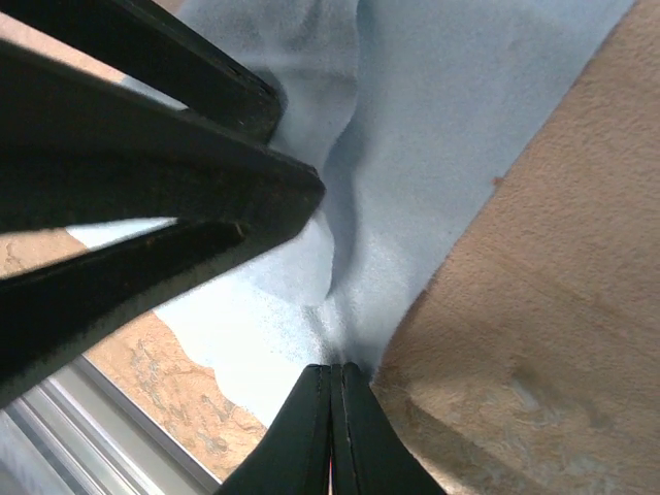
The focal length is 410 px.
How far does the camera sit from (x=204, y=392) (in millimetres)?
129

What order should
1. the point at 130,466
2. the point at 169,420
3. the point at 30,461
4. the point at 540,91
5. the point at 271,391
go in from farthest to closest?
the point at 30,461 → the point at 130,466 → the point at 169,420 → the point at 271,391 → the point at 540,91

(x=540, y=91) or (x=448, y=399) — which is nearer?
(x=540, y=91)

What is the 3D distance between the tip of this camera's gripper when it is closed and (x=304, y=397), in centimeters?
2.2

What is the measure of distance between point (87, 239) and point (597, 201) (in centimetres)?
14.9

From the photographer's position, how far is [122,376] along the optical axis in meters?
0.16

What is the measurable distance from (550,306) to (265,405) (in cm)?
8.0

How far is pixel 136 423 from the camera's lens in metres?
0.18

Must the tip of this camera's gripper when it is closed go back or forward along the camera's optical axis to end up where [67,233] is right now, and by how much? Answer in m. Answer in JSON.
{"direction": "forward", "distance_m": 0.053}

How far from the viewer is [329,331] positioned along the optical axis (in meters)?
0.10

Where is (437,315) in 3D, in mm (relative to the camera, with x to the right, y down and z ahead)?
(21, 14, 79)

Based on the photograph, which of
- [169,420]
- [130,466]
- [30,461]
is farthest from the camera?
[30,461]

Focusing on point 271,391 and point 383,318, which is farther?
point 271,391

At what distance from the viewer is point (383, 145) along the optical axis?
7.5 cm

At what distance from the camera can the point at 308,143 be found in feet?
0.27

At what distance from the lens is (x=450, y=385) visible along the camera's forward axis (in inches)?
3.23

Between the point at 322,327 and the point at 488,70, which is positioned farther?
the point at 322,327

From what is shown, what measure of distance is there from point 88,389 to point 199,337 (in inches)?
4.58

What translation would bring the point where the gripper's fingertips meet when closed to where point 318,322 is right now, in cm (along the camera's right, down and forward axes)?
(-0.4, -1.5, 0.0)

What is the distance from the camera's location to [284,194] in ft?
0.20

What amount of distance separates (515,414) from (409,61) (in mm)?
68

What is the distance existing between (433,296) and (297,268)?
0.03 m

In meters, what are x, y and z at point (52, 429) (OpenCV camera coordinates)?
(-0.153, 0.101, 0.219)

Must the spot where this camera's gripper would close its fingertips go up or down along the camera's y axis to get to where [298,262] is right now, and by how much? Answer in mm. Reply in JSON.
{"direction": "up", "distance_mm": 29}

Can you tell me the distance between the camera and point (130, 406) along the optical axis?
0.18 m

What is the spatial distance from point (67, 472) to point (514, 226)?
26.4cm

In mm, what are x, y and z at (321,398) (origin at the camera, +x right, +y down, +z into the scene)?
(-2, 30, 78)
